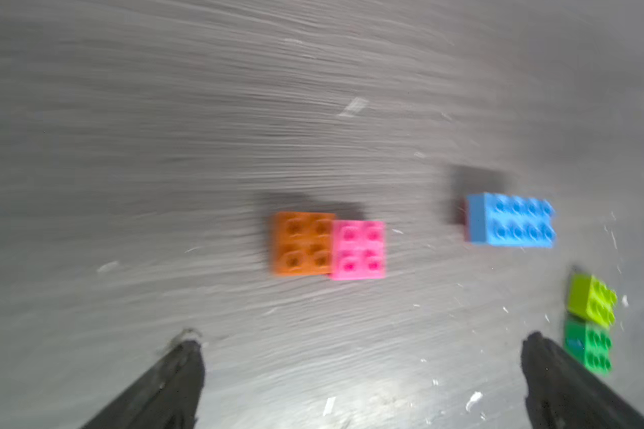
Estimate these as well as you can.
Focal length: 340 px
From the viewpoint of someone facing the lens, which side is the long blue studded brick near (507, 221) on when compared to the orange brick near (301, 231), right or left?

left

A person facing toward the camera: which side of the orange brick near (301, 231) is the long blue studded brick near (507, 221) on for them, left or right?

left

